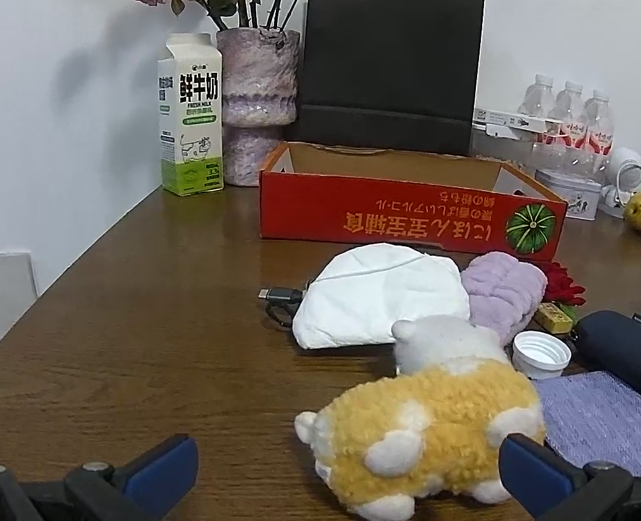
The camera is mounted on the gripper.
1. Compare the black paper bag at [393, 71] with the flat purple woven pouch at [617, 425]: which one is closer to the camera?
The flat purple woven pouch.
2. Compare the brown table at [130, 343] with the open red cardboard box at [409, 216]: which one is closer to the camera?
The brown table.
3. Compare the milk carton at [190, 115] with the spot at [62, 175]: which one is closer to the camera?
The milk carton at [190, 115].
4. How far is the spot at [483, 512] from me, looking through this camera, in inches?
7.1 inches.
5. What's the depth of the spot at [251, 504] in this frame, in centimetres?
18.5 centimetres.
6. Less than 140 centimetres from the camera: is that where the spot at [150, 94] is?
Yes.
